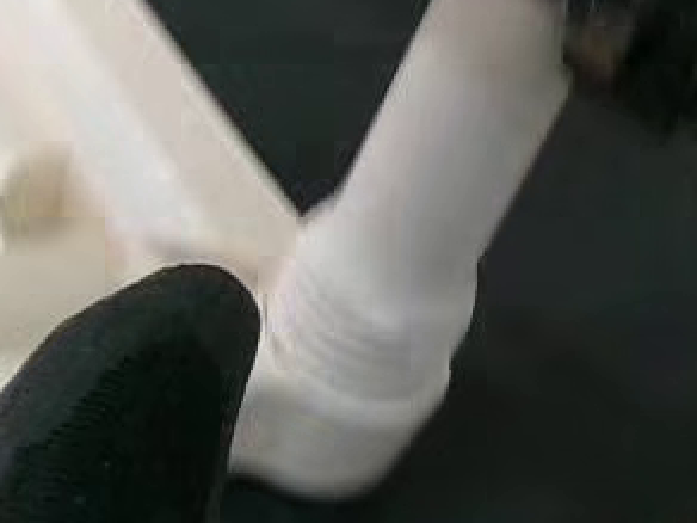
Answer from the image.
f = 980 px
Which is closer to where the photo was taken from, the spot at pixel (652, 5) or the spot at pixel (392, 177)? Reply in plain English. That's the spot at pixel (652, 5).
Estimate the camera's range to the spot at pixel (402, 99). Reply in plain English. The spot at pixel (402, 99) sits about 8.8 inches away.
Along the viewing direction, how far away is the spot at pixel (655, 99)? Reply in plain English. About 6.6 inches from the camera.
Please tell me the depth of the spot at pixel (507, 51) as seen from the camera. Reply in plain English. Roughly 7.6 inches from the viewpoint.
